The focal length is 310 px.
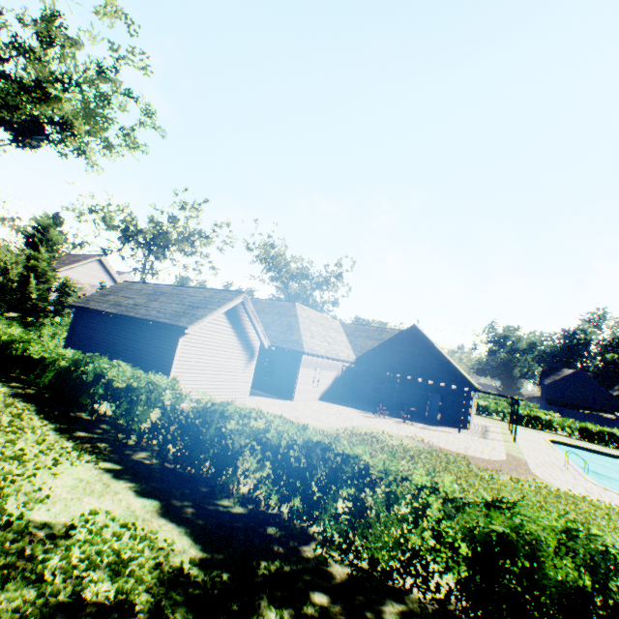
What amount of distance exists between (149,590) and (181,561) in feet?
2.12

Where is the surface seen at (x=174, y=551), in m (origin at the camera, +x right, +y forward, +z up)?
(-2.02, 4.63, -3.62)

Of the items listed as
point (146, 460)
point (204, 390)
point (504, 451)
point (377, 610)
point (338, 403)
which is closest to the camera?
point (377, 610)

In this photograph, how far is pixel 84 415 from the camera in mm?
9797

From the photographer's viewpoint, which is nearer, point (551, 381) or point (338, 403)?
point (338, 403)

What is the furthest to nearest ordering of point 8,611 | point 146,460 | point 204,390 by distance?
1. point 204,390
2. point 146,460
3. point 8,611

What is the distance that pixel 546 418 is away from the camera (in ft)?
119

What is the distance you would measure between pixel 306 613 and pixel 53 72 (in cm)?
2730

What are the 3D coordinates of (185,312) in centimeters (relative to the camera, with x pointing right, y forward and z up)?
(-573, 1426, -16)

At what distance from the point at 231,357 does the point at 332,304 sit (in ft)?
114

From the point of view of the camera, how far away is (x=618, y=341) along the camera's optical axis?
246 feet

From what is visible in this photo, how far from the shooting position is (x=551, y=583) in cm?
365

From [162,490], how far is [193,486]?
717 millimetres

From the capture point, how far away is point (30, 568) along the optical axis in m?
3.42

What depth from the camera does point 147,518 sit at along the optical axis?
526 centimetres

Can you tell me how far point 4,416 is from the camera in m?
7.77

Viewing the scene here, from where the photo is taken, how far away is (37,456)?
621 cm

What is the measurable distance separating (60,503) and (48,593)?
7.35 feet

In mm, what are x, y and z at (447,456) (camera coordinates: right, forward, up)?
(6297, 14141, -6695)

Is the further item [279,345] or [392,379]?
[392,379]

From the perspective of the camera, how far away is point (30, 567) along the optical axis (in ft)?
11.2

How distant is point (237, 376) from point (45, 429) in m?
8.99

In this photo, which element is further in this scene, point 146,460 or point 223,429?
point 146,460
